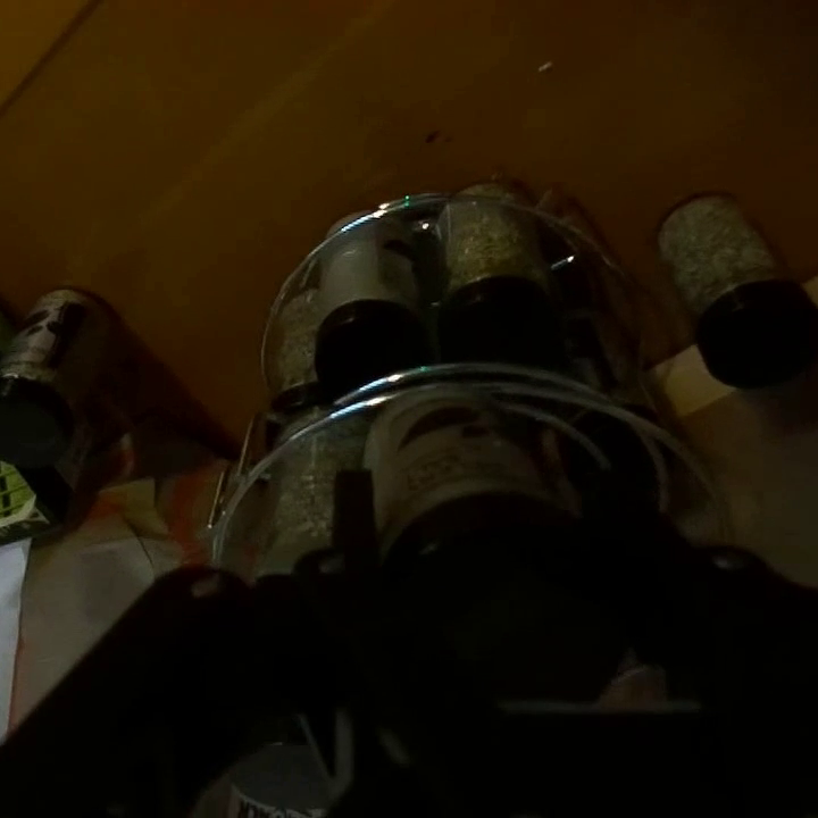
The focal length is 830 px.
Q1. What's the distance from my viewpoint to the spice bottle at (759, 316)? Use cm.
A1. About 31.3cm.

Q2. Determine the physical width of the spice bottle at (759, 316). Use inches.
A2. It's about 1.5in across.

